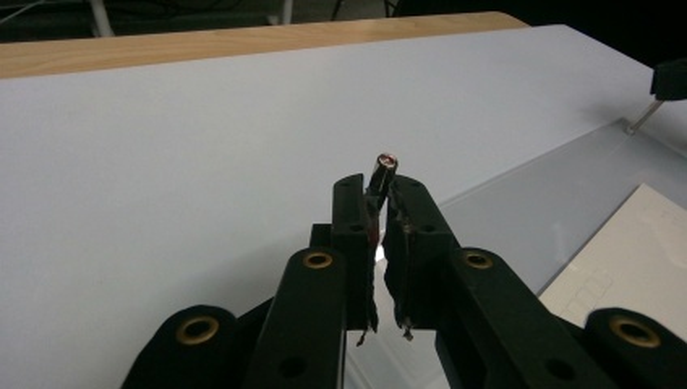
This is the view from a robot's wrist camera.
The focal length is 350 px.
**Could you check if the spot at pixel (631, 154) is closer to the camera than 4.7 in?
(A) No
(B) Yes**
A

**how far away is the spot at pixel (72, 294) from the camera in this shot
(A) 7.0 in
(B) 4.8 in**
B

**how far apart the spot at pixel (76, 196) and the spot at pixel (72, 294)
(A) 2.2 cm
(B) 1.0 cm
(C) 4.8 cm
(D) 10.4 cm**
C

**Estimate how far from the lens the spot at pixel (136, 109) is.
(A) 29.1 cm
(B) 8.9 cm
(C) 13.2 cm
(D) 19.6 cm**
D

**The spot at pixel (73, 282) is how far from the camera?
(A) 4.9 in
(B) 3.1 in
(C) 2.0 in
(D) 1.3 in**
A

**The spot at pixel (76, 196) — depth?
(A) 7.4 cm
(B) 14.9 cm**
B

